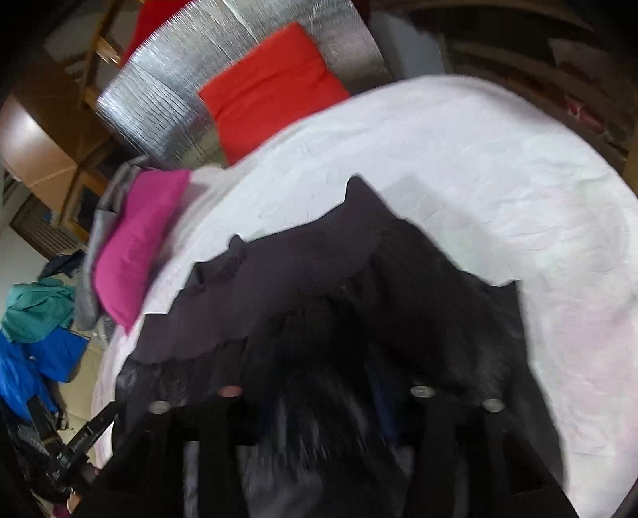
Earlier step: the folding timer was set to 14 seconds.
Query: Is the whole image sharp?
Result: No, parts are blurry.
Query: How much further from the lens than point 400,417 is point 237,97?
Result: The gap is 48.9 centimetres.
Query: Find the depth of point 141,332.
Result: 27.6 centimetres, roughly.
Query: Depth estimate for the white cover at pixel 498,159, please.
Result: 19.7 centimetres from the camera.
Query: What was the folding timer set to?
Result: 14 seconds
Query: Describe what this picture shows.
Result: A black garment with a wide waistband lies on a white-covered surface in front of dark gripper parts, with pink and red cushions, a silver sheet and other colored fabrics around it.
